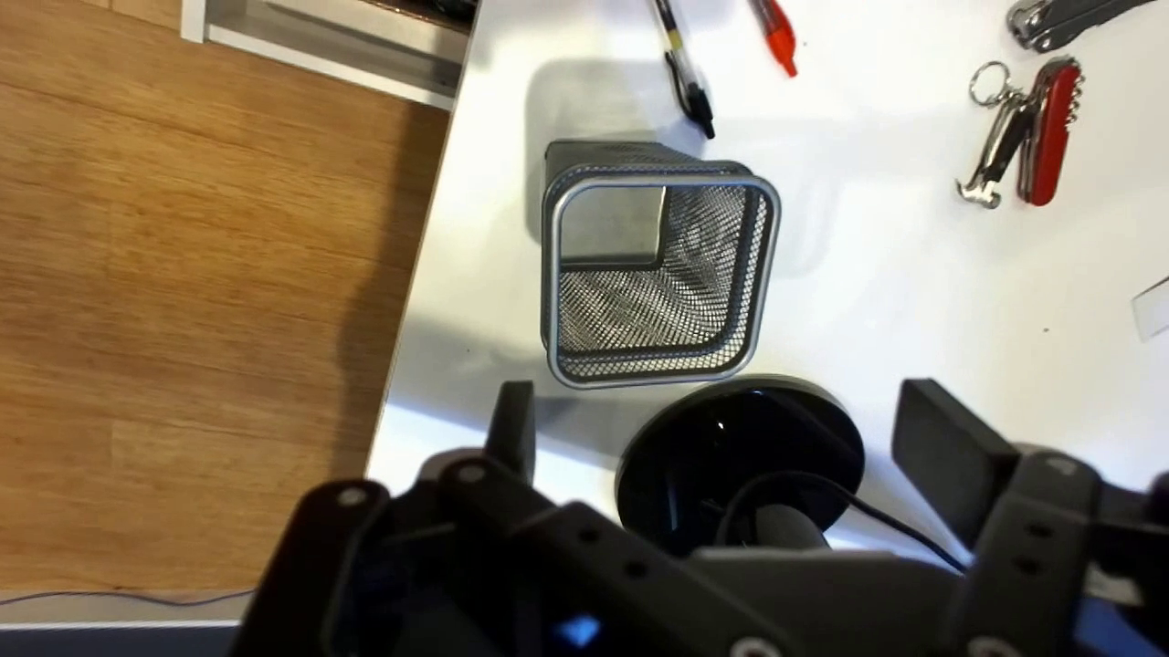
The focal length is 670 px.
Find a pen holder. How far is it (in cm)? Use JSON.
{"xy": [659, 220], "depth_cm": 41.2}
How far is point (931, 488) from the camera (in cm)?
14.4
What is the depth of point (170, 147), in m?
1.005
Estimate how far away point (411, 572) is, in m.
0.112
